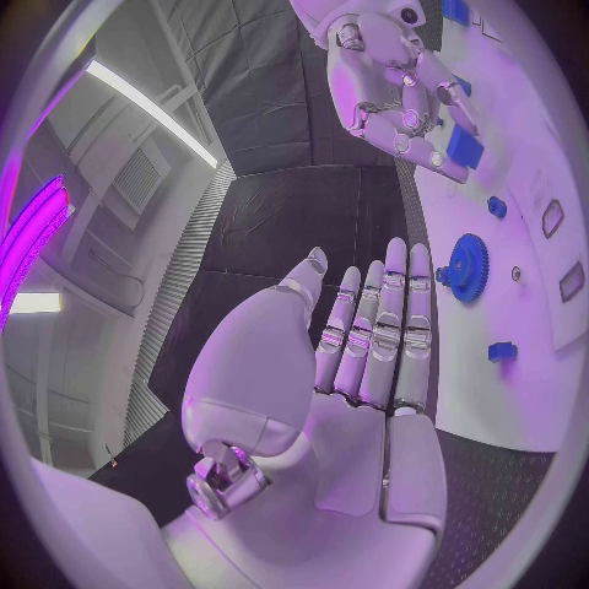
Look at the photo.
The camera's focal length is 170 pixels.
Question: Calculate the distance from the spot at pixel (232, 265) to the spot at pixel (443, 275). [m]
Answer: Around 0.968 metres.

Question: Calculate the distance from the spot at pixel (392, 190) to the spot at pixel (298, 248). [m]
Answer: Around 0.580 metres.

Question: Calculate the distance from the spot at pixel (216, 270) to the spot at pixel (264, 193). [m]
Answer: Around 0.515 metres.

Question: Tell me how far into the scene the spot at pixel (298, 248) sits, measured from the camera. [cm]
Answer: 82.4 centimetres from the camera.

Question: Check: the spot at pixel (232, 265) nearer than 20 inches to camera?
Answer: No

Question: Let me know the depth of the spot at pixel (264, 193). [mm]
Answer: It's about 1037 millimetres away.

